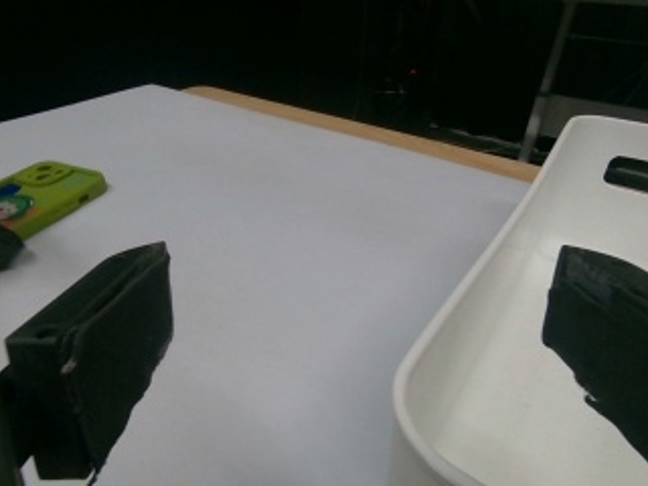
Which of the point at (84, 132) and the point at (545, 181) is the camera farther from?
The point at (84, 132)
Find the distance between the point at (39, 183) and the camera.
35.5 centimeters
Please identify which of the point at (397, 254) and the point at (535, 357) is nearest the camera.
The point at (535, 357)
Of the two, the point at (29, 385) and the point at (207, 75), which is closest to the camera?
The point at (29, 385)
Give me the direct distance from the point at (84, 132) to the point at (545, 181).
47.4 centimeters
